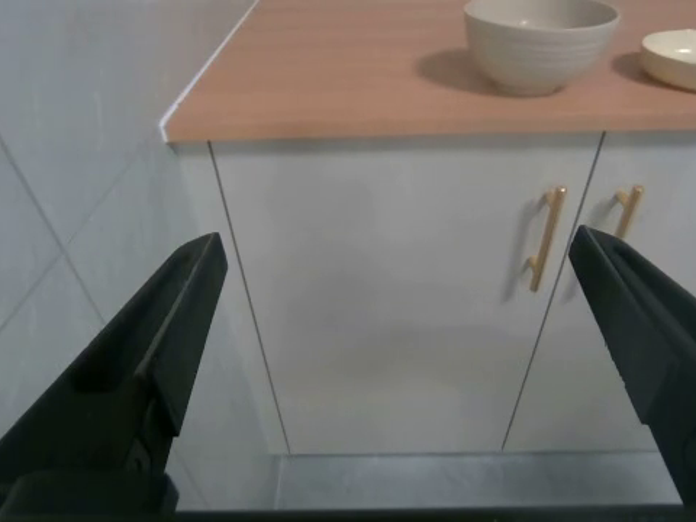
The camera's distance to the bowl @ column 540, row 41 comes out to 392 millimeters.
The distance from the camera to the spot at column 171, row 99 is 421 millimeters.
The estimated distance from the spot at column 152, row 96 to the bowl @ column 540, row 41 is 323 millimeters.
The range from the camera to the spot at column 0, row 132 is 234 millimeters.
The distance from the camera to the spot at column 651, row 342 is 91 millimeters.
